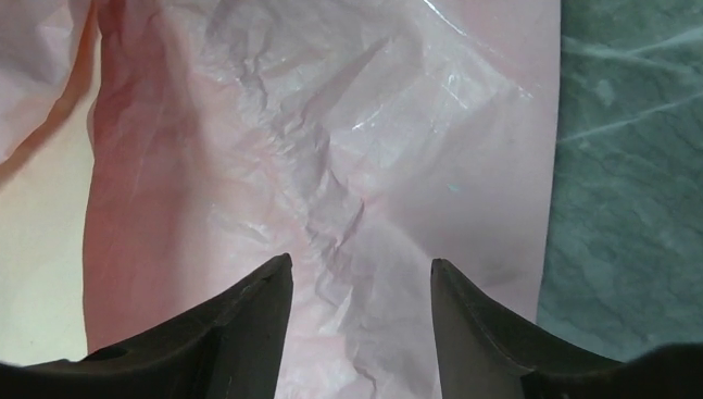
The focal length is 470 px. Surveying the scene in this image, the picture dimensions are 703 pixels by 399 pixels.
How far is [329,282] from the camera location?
0.692ft

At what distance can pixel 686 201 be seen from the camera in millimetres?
158

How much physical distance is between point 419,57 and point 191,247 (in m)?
0.137

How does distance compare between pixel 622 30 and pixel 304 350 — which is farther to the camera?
pixel 304 350

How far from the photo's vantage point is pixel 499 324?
0.289ft

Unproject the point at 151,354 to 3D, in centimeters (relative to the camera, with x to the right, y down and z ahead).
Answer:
(-3.1, 2.4, 7.4)

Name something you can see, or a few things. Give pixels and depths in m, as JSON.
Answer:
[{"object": "grey-green marbled worktop", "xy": [690, 113], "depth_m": 0.149}, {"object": "crinkled pink paper", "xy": [342, 113], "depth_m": 0.183}]

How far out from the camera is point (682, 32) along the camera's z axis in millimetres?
142

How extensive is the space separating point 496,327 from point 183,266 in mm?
182

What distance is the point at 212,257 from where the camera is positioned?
0.225 m

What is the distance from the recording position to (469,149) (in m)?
0.174

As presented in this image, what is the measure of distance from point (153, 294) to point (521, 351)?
213mm

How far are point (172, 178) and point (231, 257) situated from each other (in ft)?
0.145

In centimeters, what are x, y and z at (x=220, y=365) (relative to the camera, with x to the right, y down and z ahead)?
(-2.3, 2.9, 8.2)

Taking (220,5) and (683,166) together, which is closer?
(683,166)

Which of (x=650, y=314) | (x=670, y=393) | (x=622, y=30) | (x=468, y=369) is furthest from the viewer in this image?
(x=650, y=314)

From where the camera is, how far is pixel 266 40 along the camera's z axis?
18.2cm

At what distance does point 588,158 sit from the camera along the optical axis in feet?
0.534
